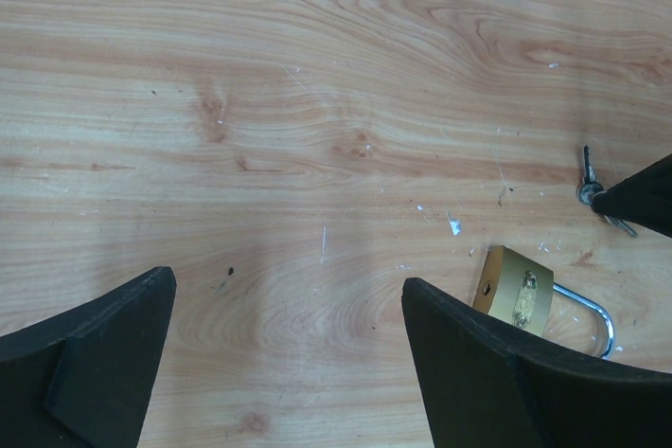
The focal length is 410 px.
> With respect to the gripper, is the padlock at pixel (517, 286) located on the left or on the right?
Right.
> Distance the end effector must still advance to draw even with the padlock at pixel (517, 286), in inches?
The padlock at pixel (517, 286): 2.4in.
